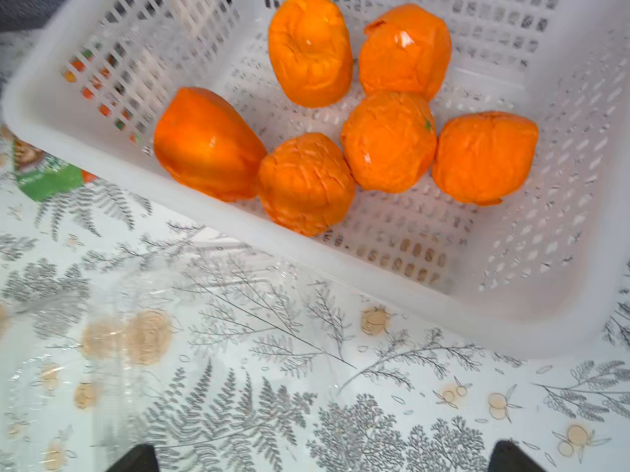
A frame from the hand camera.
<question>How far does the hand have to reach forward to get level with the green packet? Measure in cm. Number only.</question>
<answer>25.5</answer>
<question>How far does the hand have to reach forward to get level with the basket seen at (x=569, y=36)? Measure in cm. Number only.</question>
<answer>23.1</answer>
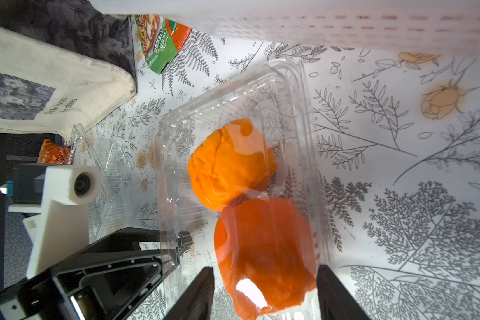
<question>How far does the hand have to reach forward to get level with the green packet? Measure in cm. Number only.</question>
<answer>24.6</answer>
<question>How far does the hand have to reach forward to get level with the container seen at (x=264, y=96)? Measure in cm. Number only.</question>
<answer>13.4</answer>
